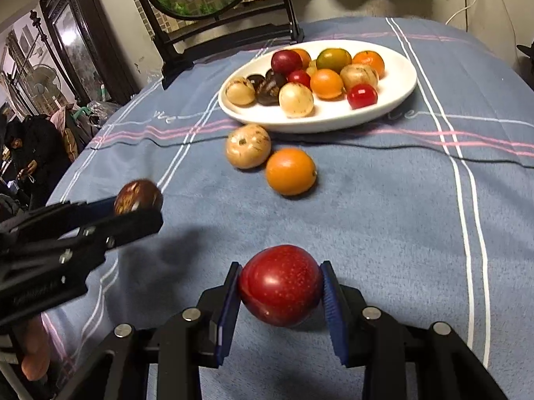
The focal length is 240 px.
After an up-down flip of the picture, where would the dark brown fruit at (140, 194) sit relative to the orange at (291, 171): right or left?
left
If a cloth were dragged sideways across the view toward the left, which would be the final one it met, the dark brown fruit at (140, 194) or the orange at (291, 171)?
the dark brown fruit
